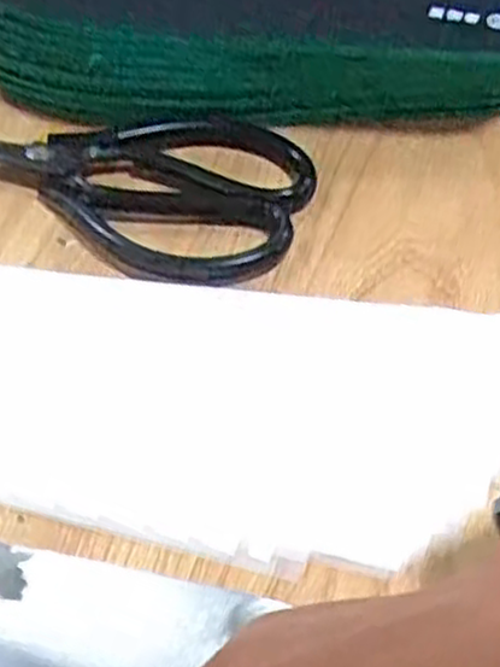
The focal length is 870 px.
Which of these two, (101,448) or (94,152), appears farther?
(94,152)

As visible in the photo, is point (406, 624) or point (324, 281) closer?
point (406, 624)

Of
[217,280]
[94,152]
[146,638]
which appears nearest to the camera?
[146,638]

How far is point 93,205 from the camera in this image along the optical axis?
397 millimetres

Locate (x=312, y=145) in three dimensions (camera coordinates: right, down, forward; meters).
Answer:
(0.030, -0.086, 0.430)

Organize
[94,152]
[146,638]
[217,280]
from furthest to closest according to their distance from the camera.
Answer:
[94,152], [217,280], [146,638]

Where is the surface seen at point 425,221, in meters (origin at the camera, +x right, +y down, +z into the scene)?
(0.078, -0.048, 0.394)

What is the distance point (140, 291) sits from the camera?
0.365 metres

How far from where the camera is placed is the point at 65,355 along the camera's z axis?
1.223 ft

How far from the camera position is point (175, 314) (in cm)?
36.5

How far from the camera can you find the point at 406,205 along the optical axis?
40.2cm

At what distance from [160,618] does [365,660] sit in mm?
107

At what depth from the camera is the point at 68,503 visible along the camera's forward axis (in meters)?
0.365

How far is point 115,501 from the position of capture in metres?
0.366

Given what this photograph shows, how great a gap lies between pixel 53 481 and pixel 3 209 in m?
0.127

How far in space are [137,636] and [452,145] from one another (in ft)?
0.916

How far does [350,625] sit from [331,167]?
27.5cm

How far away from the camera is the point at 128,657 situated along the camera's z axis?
0.254 m

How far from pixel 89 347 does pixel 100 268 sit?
0.033 metres

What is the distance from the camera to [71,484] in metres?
0.367

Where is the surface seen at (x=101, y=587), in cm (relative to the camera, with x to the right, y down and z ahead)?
(-4.7, 8.0, 27.0)

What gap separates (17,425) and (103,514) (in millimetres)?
51

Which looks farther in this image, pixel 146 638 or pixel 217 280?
pixel 217 280
